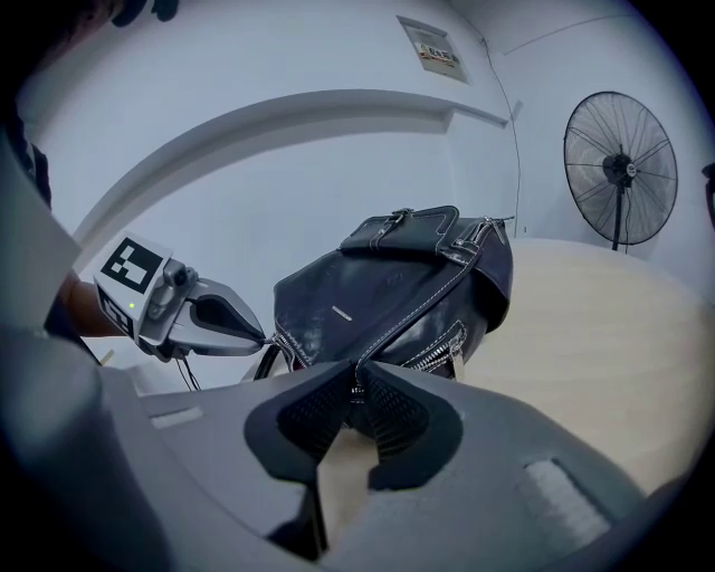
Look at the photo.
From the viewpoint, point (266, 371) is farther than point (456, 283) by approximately 68 mm.
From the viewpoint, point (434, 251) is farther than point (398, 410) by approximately 81 mm.
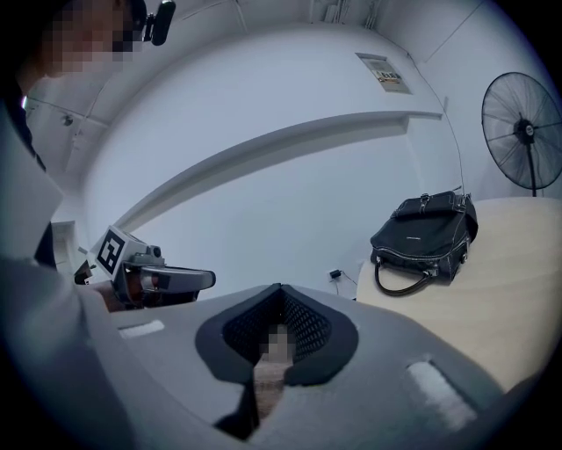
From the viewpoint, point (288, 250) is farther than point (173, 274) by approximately 806 mm.
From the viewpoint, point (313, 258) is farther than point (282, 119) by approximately 221 mm.
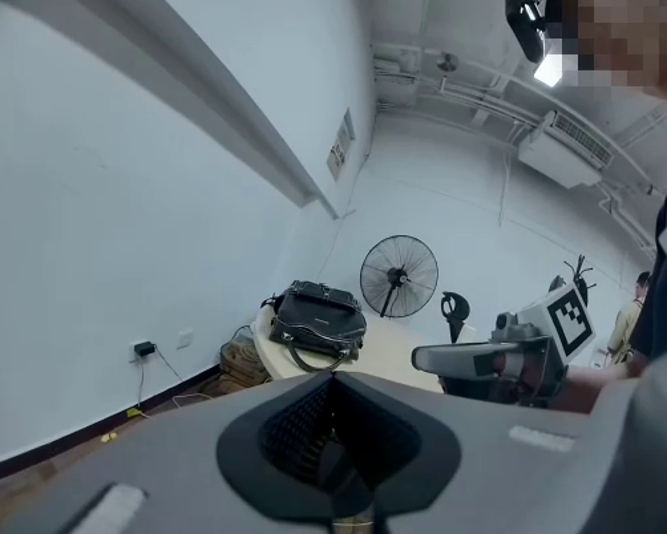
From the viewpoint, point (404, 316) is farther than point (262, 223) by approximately 599 mm.
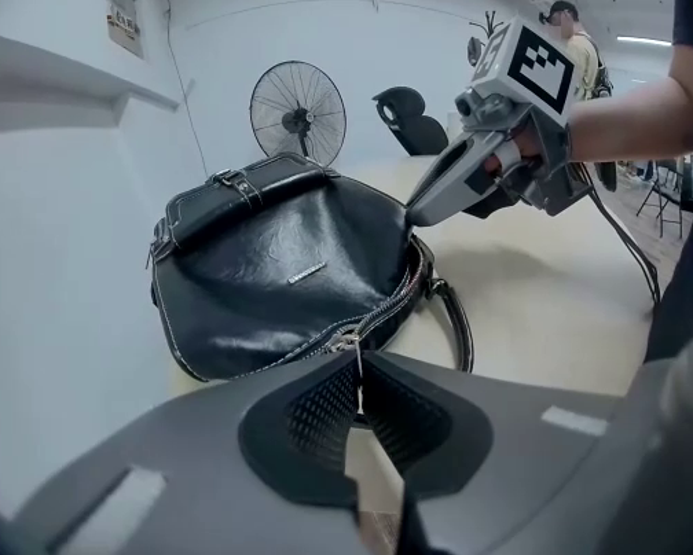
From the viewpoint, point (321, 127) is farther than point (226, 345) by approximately 1106 mm.
